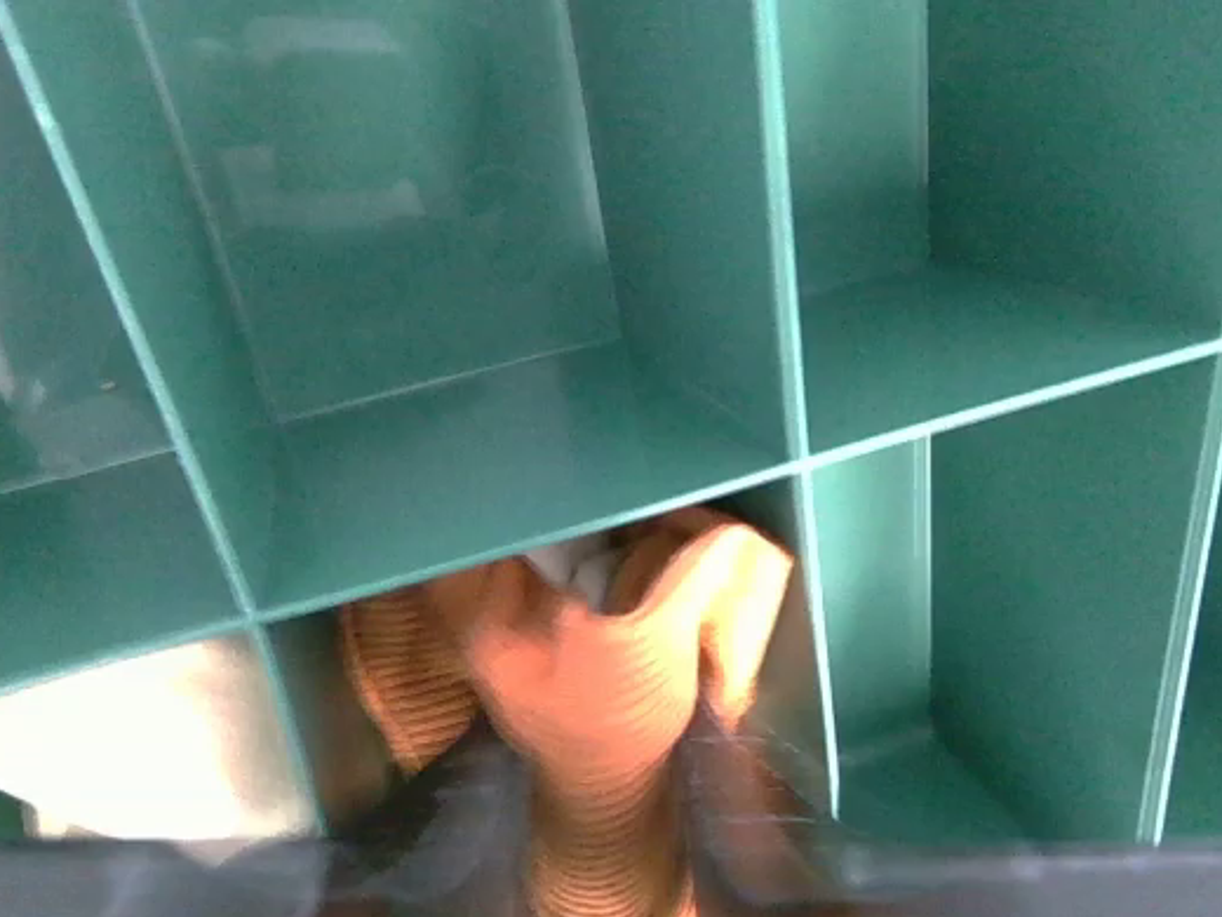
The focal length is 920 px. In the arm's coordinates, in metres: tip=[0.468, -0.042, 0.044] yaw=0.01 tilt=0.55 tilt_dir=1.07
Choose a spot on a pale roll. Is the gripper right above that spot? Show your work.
Pale roll: at (113, 741)
Spot straight below the gripper: (591, 663)
Offset right in the picture ≈ -0.066 m
Offset up in the picture ≈ 0.012 m, after correcting for the viewing angle (in raw pixels, the point is below the landing spot)
Picture right, in the arm's axes = (cos(yaw), sin(yaw)) = (cos(0.01), sin(0.01)) = (1.000, 0.010)
Picture up, in the arm's axes = (-sin(yaw), cos(yaw)) = (-0.010, 1.000)
Move = offset right × picture right + offset up × picture up = -0.066 × (1.000, 0.010) + 0.012 × (-0.010, 1.000) = (-0.066, 0.011) m
Goal = tip + move = (0.468, -0.042) + (-0.066, 0.011) = (0.402, -0.031) m
Distance to move = √((-0.066)² + 0.011²) = 0.067 m
Lined up (within 0.02 m)? 0.067 ≥ 0.02, so no
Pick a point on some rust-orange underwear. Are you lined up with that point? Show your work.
Rust-orange underwear: at (595, 706)
Spot straight below the gripper: (591, 663)
Offset right in the picture ≈ -0.012 m
Offset up in the picture ≈ 0.020 m, after correcting for the viewing angle (in raw pixels, the point is below the landing spot)
Picture right, in the arm's axes = (cos(yaw), sin(yaw)) = (cos(0.01), sin(0.01)) = (1.000, 0.010)
Picture up, in the arm's axes = (-sin(yaw), cos(yaw)) = (-0.010, 1.000)
Move = offset right × picture right + offset up × picture up = -0.012 × (1.000, 0.010) + 0.020 × (-0.010, 1.000) = (-0.012, 0.020) m
Goal = tip + move = (0.468, -0.042) + (-0.012, 0.020) = (0.456, -0.022) m
Distance to move = √((-0.012)² + 0.020²) = 0.023 m
Lined up (within 0.02 m)? 0.023 ≥ 0.02, so no
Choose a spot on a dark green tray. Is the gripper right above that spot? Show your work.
Dark green tray: at (442, 450)
Spot straight below the gripper: (591, 663)
Offset right in the picture ≈ -0.023 m
Offset up in the picture ≈ 0.040 m
Picture right, in the arm's axes = (cos(yaw), sin(yaw)) = (cos(0.01), sin(0.01)) = (1.000, 0.010)
Picture up, in the arm's axes = (-sin(yaw), cos(yaw)) = (-0.010, 1.000)
Move = offset right × picture right + offset up × picture up = -0.023 × (1.000, 0.010) + 0.040 × (-0.010, 1.000) = (-0.023, 0.040) m
Goal = tip + move = (0.468, -0.042) + (-0.023, 0.040) = (0.445, -0.002) m
Distance to move = √((-0.023)² + 0.040²) = 0.046 m
Lined up (within 0.02 m)? 0.046 ≥ 0.02, so no
